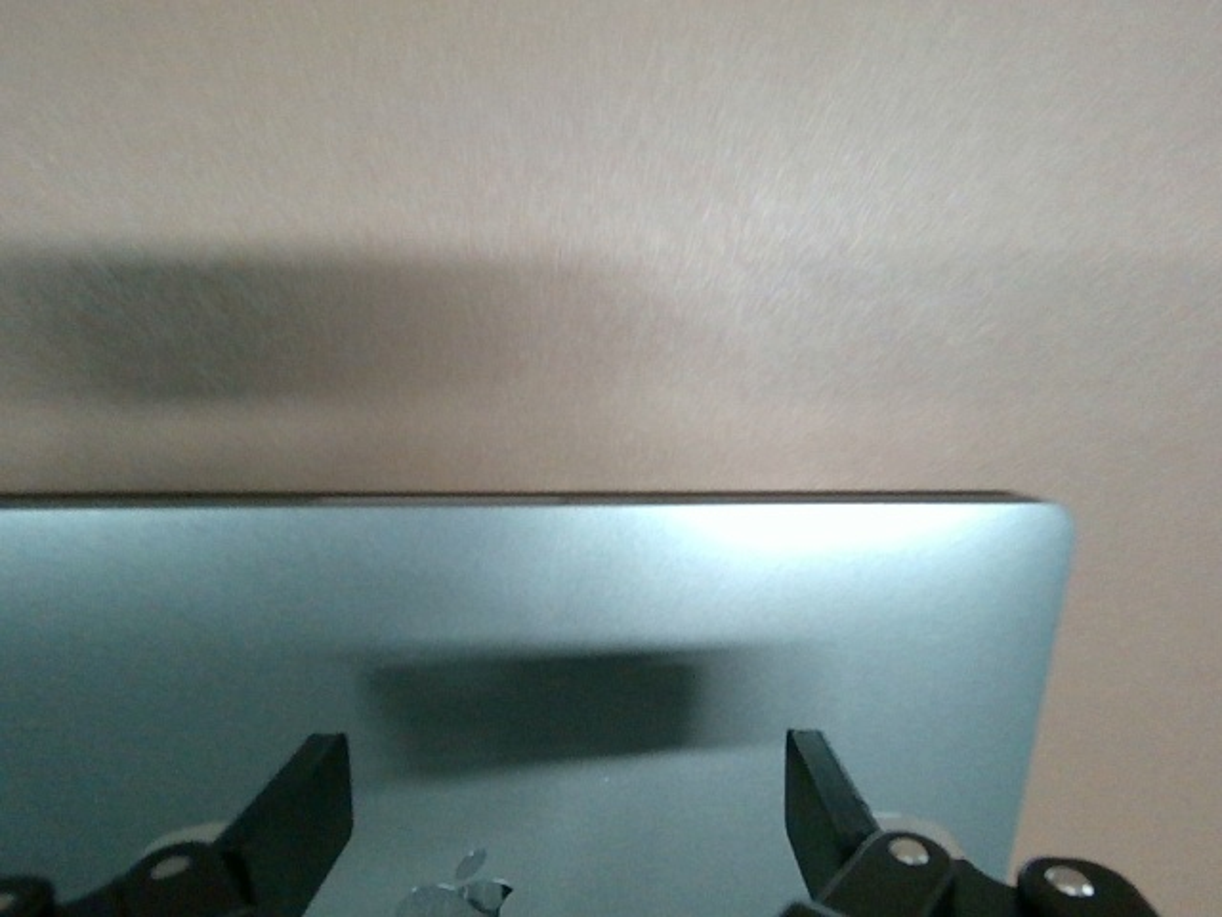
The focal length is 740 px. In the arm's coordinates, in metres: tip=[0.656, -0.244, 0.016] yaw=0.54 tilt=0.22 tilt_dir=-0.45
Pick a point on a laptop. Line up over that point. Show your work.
Laptop: at (566, 682)
Going straight down, the gripper lands at: (567, 710)
Offset right in the picture ≈ 0.000 m
Offset up in the picture ≈ 0.008 m
Picture right, in the arm's axes = (cos(yaw), sin(yaw)) = (cos(0.54), sin(0.54)) = (0.858, 0.514)
Picture up, in the arm's axes = (-sin(yaw), cos(yaw)) = (-0.514, 0.858)
Move = offset right × picture right + offset up × picture up = 0.000 × (0.858, 0.514) + 0.008 × (-0.514, 0.858) = (-0.004, 0.007) m
Goal = tip + move = (0.656, -0.244) + (-0.004, 0.007) = (0.652, -0.237) m
Distance to move = √((-0.004)² + 0.007²) = 0.008 m
Lined up before moving (within 0.02 m)? 0.008 < 0.02, so yes
